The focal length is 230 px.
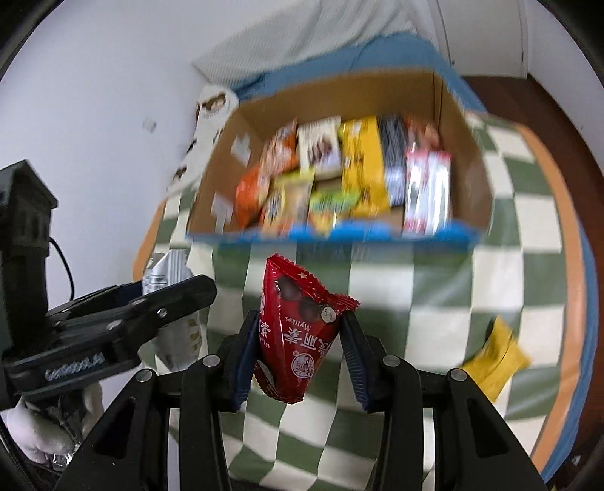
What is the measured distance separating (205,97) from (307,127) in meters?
1.243

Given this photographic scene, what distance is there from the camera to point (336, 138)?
0.322m

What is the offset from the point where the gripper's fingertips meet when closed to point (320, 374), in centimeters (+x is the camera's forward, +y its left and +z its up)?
(15.4, -2.6, -12.3)

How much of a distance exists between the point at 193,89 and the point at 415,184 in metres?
1.632

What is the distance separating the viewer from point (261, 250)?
34.4 centimetres

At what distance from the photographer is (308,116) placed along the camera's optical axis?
341mm

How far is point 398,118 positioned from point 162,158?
1195 mm

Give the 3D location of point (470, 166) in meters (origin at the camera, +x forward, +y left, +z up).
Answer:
(0.174, -0.169, 0.087)

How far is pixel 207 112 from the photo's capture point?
1124 mm

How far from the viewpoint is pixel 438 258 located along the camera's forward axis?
24.6 cm

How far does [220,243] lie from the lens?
0.961ft

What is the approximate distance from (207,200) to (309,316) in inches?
10.43

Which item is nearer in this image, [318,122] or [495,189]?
[495,189]

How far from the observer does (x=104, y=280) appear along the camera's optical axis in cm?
73.3

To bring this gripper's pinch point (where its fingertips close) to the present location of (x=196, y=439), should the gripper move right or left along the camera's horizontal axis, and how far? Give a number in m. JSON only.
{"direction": "left", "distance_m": 0.028}

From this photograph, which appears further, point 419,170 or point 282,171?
point 282,171

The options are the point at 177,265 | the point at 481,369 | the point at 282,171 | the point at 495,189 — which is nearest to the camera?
the point at 177,265

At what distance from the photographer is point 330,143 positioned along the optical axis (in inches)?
12.73

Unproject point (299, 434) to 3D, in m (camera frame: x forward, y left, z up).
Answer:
(0.275, 0.001, -0.269)

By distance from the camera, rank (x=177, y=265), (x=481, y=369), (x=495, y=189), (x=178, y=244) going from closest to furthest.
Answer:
(x=177, y=265)
(x=481, y=369)
(x=495, y=189)
(x=178, y=244)

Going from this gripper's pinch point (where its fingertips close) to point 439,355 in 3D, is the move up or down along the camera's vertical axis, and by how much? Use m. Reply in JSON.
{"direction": "down", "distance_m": 0.082}

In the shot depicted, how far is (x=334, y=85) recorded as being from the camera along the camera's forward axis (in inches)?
10.79

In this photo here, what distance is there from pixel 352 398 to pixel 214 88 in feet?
5.399

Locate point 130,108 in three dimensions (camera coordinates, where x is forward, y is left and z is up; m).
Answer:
(0.797, 0.893, 0.770)

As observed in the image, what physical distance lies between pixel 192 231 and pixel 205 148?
3.352ft

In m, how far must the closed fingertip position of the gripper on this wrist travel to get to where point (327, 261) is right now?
0.180
